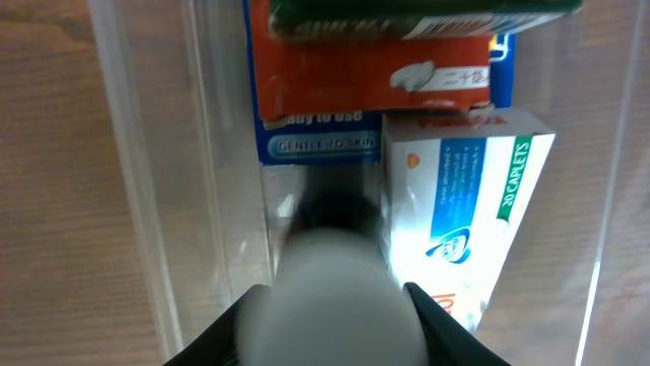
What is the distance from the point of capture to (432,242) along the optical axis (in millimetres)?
115

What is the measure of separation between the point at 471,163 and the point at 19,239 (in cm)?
21.1

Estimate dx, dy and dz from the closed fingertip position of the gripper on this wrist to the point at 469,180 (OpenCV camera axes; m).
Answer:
(0.045, -0.035, 0.007)

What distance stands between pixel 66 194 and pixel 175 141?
61 millimetres

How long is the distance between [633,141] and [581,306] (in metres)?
0.098

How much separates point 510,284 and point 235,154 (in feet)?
0.549

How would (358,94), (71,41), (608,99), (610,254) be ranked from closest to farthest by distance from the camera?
(358,94) → (71,41) → (608,99) → (610,254)

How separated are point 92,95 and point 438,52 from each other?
15.0cm

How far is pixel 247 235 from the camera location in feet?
0.558

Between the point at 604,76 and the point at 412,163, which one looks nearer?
the point at 412,163

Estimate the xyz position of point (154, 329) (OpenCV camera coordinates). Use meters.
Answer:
(-0.096, 0.081, 0.181)

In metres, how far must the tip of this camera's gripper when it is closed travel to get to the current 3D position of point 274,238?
0.080

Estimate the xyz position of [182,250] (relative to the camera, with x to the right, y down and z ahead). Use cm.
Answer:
(-7.6, 3.4, 17.0)

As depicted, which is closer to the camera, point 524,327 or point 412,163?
point 412,163

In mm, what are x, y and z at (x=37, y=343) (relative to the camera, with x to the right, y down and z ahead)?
(-159, 87, 178)

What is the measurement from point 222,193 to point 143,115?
2.01 inches

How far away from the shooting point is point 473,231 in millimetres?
113

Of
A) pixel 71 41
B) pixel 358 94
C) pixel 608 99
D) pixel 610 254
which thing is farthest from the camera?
pixel 610 254

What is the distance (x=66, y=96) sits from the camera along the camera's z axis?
5.85 inches

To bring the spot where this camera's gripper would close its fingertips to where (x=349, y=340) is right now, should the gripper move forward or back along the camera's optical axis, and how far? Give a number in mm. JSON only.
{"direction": "back", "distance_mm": 31}

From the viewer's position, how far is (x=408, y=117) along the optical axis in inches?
4.18

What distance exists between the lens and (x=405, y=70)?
92 millimetres

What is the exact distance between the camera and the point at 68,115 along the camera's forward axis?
0.151 m

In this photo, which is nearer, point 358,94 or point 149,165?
point 358,94

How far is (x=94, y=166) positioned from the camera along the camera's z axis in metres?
0.157

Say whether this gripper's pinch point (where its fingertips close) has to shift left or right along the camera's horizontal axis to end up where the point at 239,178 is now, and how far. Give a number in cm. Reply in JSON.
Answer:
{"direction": "left", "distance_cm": 4.3}

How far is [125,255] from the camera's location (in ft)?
0.554
